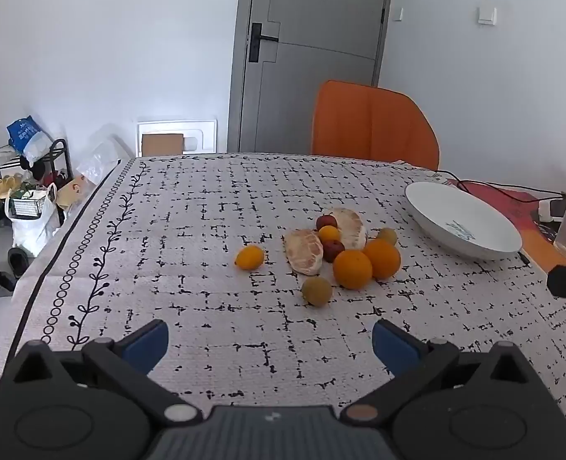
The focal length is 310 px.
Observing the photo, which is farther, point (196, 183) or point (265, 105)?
point (265, 105)

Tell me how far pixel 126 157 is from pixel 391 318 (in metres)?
1.679

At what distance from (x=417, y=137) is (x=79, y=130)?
178.1cm

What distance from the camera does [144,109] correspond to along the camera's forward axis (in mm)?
1559

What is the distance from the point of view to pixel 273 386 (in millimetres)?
198

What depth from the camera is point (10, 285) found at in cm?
105.2

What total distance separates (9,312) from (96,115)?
1717 millimetres

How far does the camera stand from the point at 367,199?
1.564 feet

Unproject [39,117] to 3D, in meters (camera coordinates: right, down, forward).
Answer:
(-1.479, -0.723, 1.371)

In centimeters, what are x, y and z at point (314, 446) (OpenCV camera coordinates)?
(0.6, 4.0, 4.7)

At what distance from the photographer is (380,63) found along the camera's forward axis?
168.5 centimetres

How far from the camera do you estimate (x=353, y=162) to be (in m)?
0.638

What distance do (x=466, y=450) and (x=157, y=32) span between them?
187.1 centimetres

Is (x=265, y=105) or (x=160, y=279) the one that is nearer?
(x=160, y=279)

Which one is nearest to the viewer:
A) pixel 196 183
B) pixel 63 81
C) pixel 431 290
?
pixel 431 290

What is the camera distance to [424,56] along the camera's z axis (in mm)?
1298

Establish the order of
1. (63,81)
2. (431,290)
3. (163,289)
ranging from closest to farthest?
(163,289) → (431,290) → (63,81)

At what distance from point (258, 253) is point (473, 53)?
1.332m

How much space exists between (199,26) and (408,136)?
126.2cm

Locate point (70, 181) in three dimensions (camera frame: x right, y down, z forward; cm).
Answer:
(-130.9, -32.1, 157.0)

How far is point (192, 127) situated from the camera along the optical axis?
166.9 centimetres

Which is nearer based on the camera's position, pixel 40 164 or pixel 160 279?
pixel 160 279

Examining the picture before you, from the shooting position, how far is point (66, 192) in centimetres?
142.4
